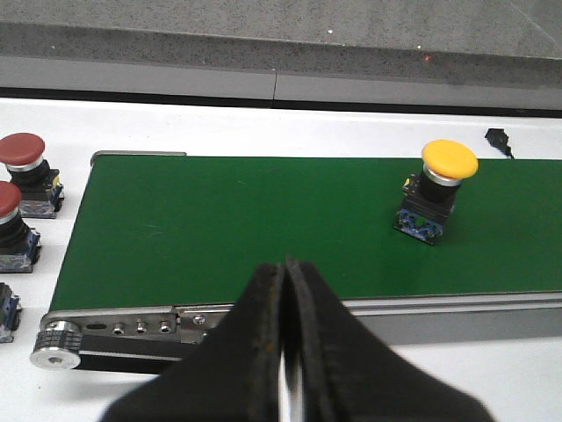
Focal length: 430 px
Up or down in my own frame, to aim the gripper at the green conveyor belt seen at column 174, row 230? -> down
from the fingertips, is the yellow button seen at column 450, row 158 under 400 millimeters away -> yep
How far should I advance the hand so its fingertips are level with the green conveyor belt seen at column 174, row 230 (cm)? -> 19.9 centimeters
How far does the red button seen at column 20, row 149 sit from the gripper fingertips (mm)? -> 331 millimeters
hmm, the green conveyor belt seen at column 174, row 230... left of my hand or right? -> left
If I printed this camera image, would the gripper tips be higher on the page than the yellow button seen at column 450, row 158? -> nope
